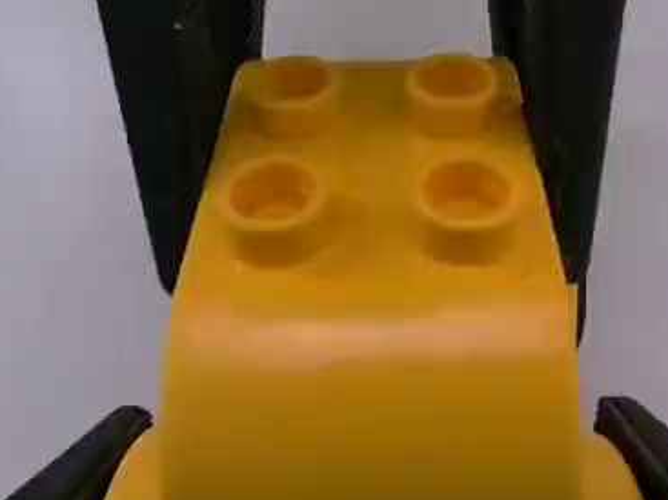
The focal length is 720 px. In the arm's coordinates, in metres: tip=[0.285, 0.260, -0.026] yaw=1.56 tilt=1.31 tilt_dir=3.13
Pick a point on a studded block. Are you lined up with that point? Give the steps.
Studded block: at (370, 326)
Spot straight below the gripper: (382, 442)
Error right in the picture: about -0.002 m
Error up in the picture: about -0.013 m (measured in the arm's xy plane; from this camera angle, the point appears above the landing spot)
Picture right, in the arm's axes = (cos(yaw), sin(yaw)) = (cos(1.56), sin(1.56)) = (0.011, 1.000)
Picture up, in the arm's axes = (-sin(yaw), cos(yaw)) = (-1.000, 0.011)
Move = error right * picture right + error up * picture up = -0.002 * (0.011, 1.000) + (-0.013) * (-1.000, 0.011) = (0.013, -0.002) m
Goal = tip + move = (0.285, 0.260) + (0.013, -0.002) = (0.298, 0.258) m
Distance to move = sqrt(0.013^2 + (-0.002)^2) = 0.013 m
Lined up (within 0.02 m)? 0.013 < 0.02, so yes
